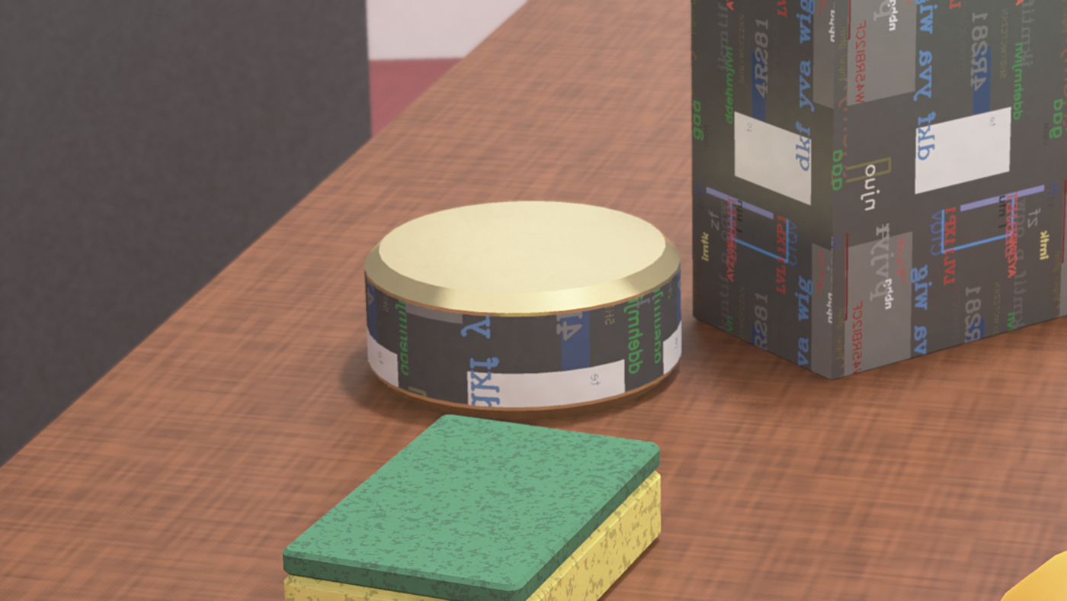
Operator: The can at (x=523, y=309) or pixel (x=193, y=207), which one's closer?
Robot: can at (x=523, y=309)
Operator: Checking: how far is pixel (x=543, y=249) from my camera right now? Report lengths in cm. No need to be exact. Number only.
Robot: 88
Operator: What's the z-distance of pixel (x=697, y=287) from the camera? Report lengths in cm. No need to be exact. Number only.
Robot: 93
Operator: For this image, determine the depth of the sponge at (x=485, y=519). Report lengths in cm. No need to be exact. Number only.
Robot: 74
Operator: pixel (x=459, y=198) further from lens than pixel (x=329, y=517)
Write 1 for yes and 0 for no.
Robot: 1
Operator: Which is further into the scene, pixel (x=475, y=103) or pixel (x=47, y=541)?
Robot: pixel (x=475, y=103)
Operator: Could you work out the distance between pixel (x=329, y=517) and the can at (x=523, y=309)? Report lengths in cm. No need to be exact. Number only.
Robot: 12
